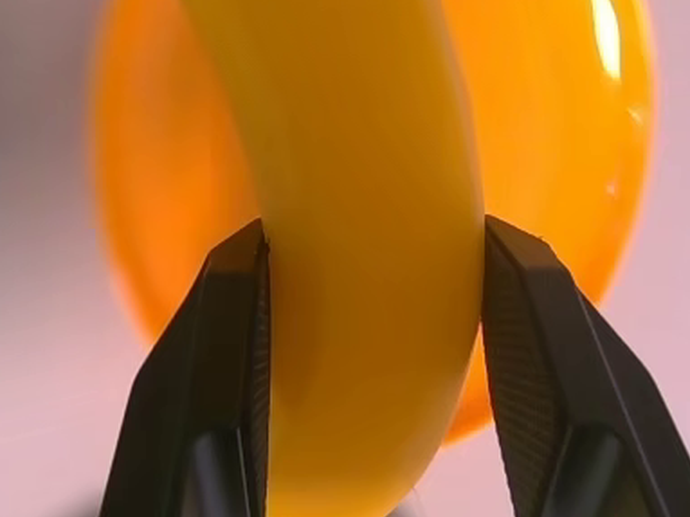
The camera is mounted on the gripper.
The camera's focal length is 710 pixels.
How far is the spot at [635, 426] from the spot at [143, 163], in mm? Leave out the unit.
136

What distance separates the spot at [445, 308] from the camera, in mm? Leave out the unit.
118

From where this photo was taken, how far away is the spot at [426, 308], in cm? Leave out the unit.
11.7

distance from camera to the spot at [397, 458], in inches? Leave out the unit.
5.1

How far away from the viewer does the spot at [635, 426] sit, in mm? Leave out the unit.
82

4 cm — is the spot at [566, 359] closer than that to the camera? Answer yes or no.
no

